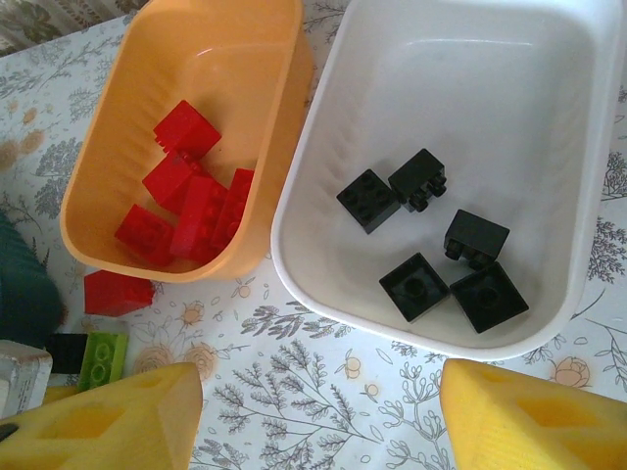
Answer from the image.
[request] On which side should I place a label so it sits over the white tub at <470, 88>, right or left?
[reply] Right.
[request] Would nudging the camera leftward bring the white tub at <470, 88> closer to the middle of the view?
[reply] No.
